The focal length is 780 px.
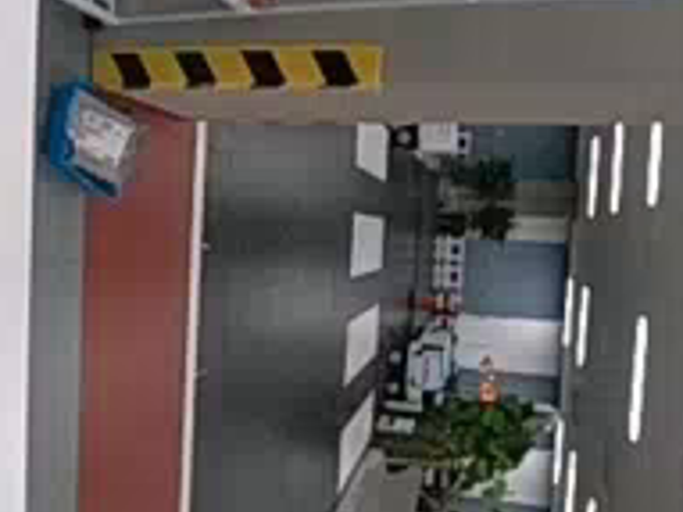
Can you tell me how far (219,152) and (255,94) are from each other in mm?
1222

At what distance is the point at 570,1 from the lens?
1.862 m

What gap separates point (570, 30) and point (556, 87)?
0.636 ft

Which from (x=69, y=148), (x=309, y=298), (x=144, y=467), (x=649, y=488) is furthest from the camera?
(x=649, y=488)

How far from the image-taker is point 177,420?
3.069 m

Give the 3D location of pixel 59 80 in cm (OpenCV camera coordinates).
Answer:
(-73.7, -45.8, 194.2)

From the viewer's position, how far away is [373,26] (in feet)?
6.391

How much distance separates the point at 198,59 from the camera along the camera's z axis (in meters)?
2.036

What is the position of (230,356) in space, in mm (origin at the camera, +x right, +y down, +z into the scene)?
(-535, 476, 3649)

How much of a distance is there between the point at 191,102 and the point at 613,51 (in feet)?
3.893

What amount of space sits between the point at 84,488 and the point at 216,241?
132.3cm

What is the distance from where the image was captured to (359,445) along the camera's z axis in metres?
7.881

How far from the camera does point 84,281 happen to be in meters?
2.259

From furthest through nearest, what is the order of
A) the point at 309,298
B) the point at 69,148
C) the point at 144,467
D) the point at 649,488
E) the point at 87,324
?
the point at 649,488, the point at 309,298, the point at 144,467, the point at 87,324, the point at 69,148

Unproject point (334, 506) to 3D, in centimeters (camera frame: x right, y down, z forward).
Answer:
(-7.9, 211.2, 655.3)

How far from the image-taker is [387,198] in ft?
28.898

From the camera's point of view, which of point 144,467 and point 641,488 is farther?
point 641,488

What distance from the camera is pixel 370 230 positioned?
24.940 feet

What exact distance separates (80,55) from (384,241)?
6863 millimetres

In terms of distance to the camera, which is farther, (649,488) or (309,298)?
(649,488)

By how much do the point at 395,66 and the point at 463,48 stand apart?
0.165m

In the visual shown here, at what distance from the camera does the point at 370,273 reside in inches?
304.36

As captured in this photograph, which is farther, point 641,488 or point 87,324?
point 641,488
